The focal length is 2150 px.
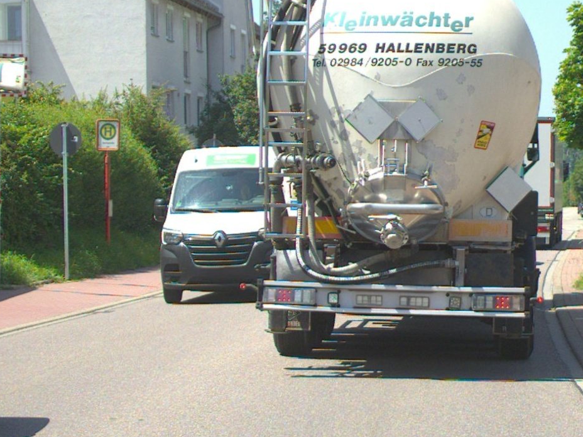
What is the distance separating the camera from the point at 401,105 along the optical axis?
58.7ft

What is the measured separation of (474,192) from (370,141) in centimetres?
100

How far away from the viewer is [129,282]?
127 feet

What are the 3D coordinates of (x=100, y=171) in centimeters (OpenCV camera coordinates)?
(-375, -92, 4261)

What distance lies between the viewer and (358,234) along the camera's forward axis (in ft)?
60.9

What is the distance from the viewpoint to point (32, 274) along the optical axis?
1419 inches

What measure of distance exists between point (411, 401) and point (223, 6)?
61.0 metres

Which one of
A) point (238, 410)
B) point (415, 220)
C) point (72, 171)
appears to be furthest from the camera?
point (72, 171)

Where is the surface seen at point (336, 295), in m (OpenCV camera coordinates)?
(0.38, 0.64, 18.02)

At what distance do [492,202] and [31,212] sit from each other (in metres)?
21.0

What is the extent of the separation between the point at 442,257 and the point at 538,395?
1931 mm

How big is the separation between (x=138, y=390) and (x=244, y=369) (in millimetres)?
2160

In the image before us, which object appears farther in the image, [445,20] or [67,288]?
[67,288]

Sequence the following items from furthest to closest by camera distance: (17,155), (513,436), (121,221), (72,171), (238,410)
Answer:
1. (121,221)
2. (72,171)
3. (17,155)
4. (238,410)
5. (513,436)

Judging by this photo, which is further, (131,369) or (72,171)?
(72,171)

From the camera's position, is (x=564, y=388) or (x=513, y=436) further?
(x=564, y=388)

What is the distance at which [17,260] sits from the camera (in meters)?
35.9

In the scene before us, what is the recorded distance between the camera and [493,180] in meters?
18.3

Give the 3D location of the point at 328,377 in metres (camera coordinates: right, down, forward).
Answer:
(0.32, 1.37, 18.68)

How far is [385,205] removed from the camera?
1807cm

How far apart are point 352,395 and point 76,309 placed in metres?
14.7

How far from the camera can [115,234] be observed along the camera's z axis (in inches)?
1712

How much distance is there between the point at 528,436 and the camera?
1418cm
